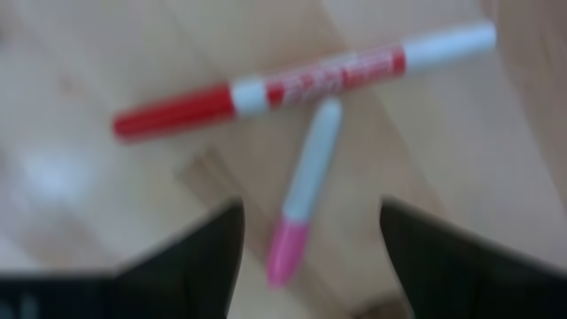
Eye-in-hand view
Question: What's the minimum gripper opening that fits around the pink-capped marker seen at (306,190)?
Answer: approximately 1.3 cm

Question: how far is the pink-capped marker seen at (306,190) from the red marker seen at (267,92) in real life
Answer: approximately 4.3 cm

